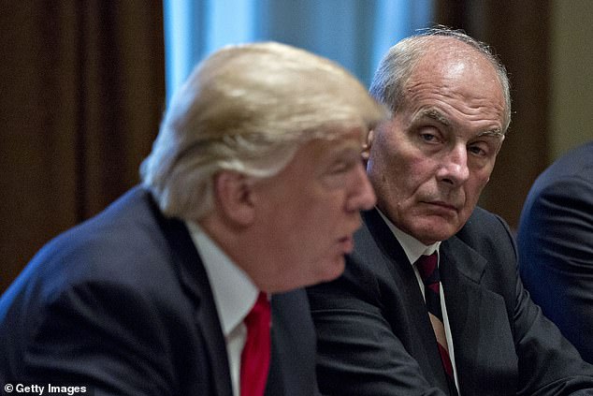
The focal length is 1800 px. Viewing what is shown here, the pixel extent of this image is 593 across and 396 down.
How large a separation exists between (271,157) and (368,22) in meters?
5.57

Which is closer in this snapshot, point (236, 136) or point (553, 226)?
point (236, 136)

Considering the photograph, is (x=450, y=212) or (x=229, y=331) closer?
(x=229, y=331)

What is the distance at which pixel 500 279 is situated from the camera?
16.1 feet

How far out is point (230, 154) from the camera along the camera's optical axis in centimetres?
281

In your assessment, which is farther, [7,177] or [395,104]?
[7,177]

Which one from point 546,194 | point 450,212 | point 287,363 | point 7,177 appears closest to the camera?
point 287,363

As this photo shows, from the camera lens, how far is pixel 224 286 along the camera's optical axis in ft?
10.0

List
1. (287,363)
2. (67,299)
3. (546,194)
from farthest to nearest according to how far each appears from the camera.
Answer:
(546,194) → (287,363) → (67,299)

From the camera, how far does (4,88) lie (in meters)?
6.42

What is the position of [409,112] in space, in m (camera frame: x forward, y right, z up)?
(4.42, 0.28, 0.21)

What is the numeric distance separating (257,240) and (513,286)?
2074 millimetres

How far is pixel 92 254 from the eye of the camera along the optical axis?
2.84 m

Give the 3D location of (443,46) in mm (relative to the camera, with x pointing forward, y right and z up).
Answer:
(4500, 369, 379)

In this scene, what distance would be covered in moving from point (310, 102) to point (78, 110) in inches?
154

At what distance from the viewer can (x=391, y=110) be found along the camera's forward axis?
14.7ft

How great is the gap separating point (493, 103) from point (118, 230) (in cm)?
173

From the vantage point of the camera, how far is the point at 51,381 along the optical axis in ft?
9.00

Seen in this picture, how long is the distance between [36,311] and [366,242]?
166 centimetres

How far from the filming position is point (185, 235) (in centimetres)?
304

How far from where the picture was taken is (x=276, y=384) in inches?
130

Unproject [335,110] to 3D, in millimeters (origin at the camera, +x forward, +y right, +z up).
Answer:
(2881, 62, 141)

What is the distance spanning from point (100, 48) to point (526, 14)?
263 centimetres
